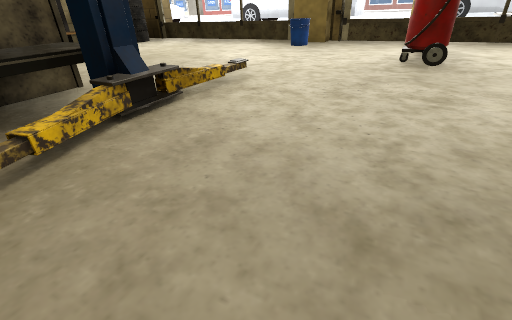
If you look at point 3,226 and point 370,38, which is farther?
point 370,38

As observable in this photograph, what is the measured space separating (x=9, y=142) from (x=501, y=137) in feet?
6.556

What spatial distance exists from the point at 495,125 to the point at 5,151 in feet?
6.757

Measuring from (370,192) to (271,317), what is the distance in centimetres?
52.3

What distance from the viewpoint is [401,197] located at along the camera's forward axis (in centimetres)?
85.6

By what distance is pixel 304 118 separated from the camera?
149.0 cm

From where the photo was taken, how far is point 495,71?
7.576 feet

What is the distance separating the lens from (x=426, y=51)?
8.374 feet

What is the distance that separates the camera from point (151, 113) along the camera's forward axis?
1.651 m

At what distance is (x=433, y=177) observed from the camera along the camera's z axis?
3.109 ft

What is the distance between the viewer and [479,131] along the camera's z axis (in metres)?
1.266

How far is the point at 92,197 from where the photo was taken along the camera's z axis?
35.91 inches

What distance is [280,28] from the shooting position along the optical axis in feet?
16.362

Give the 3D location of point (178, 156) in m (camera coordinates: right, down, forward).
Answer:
(-0.321, -0.015, 1.149)

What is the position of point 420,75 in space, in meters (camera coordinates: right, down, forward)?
(1.350, -0.694, 2.274)

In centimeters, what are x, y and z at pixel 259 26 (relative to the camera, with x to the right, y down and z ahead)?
(6.5, -248.0, 514.6)

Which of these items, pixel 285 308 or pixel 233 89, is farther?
pixel 233 89

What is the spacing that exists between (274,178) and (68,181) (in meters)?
0.746

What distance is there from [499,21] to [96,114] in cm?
486.6

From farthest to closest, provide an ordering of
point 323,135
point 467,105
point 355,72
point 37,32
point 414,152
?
point 355,72
point 37,32
point 467,105
point 323,135
point 414,152

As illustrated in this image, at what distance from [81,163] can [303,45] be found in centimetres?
388.8

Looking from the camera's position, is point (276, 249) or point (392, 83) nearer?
point (276, 249)

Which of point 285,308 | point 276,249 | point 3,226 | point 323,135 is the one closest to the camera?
point 285,308
